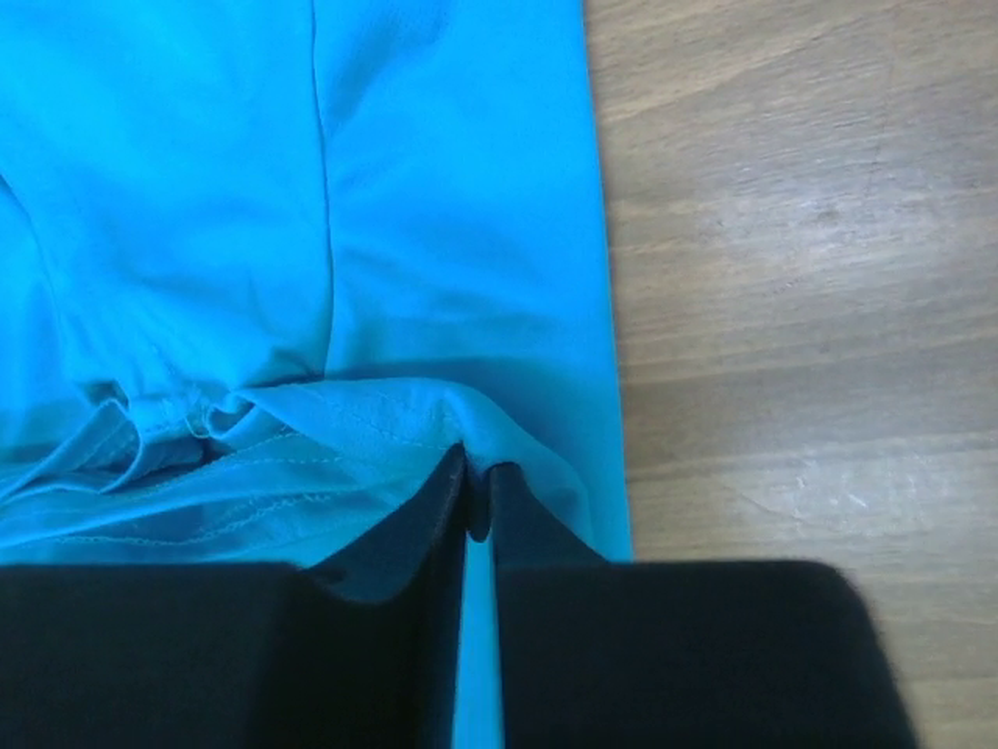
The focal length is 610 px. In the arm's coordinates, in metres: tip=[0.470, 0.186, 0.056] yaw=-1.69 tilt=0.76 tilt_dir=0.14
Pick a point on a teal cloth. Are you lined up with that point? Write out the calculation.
Teal cloth: at (303, 245)
Spot straight below the gripper: (509, 428)
Gap right in the picture ~ -0.060 m
Gap up in the picture ~ 0.054 m
Picture right, in the arm's axes = (cos(yaw), sin(yaw)) = (cos(-1.69), sin(-1.69)) = (-0.119, -0.993)
Picture up, in the arm's axes = (-sin(yaw), cos(yaw)) = (0.993, -0.119)
Move = gap right * picture right + gap up * picture up = -0.060 * (-0.119, -0.993) + 0.054 * (0.993, -0.119) = (0.061, 0.053) m
New position = tip + move = (0.470, 0.186) + (0.061, 0.053) = (0.531, 0.239) m
Length of the move = sqrt(0.061**2 + 0.053**2) = 0.081 m
Lined up (within 0.02 m)? 0.081 >= 0.02, so no
